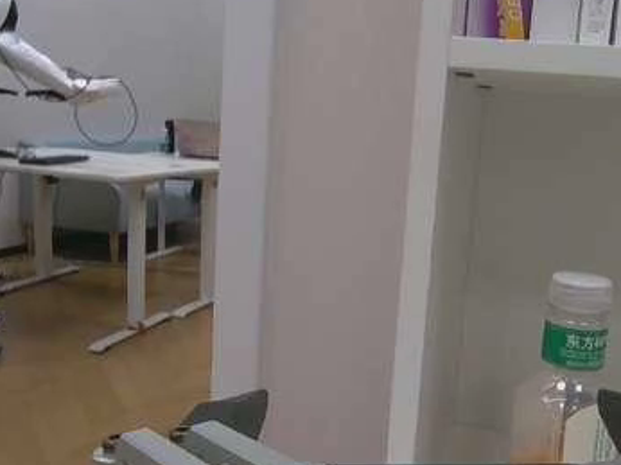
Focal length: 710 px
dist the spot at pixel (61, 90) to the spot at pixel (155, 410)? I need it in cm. approx 123cm
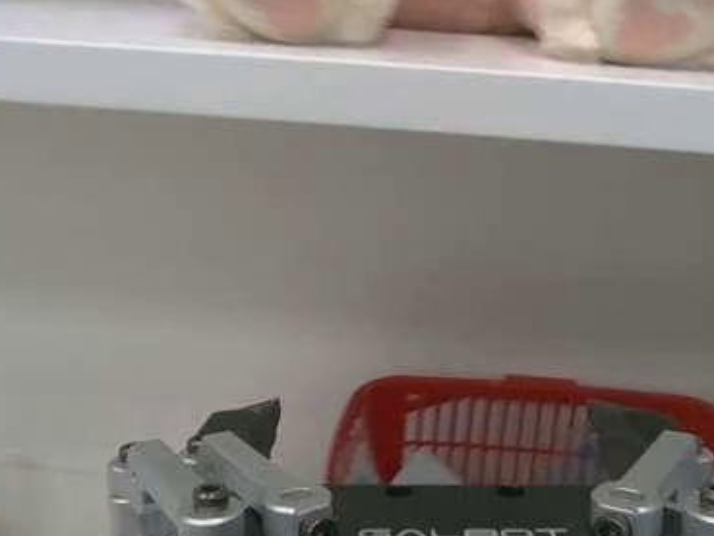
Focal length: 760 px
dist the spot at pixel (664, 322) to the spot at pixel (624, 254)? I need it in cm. approx 5cm
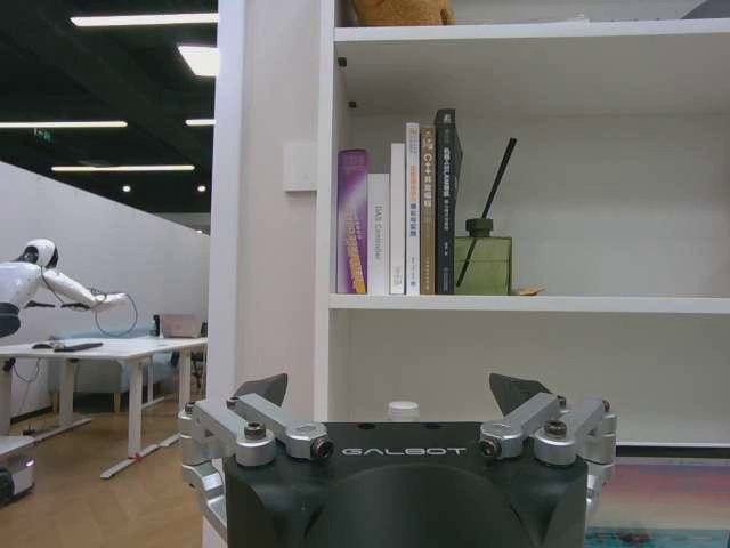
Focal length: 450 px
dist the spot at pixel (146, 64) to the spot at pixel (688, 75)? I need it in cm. approx 604cm
